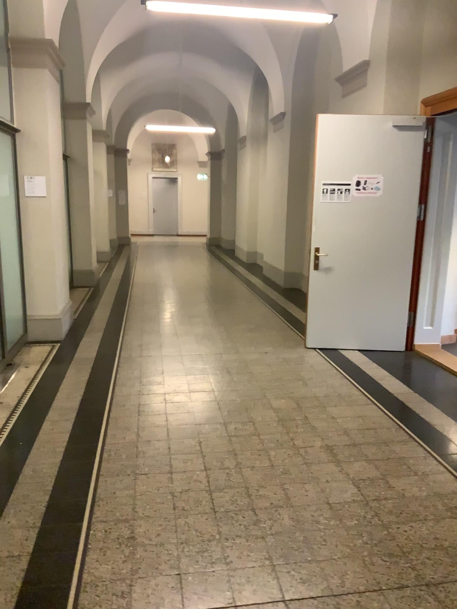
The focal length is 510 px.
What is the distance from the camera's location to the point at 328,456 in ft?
10.2

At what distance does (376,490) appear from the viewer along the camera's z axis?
9.02 ft

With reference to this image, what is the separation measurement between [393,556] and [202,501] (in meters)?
0.94

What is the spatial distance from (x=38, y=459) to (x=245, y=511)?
1295 mm

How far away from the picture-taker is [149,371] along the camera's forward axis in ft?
14.9

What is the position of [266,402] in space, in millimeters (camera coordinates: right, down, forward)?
(302, 806, 3920)

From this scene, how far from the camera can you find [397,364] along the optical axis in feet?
15.9

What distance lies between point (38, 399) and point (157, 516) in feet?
5.93

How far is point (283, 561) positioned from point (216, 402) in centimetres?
176

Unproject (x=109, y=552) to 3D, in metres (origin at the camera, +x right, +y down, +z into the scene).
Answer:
(-0.52, 1.12, 2.24)

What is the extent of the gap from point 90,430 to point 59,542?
3.65ft

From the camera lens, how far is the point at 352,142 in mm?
4961

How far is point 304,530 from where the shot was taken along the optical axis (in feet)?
7.88

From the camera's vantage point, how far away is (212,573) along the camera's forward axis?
2129mm

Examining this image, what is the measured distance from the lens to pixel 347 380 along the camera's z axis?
4.40 metres

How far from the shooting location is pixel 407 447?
10.6ft

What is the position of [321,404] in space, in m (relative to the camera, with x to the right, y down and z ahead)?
(0.72, 0.82, 3.89)
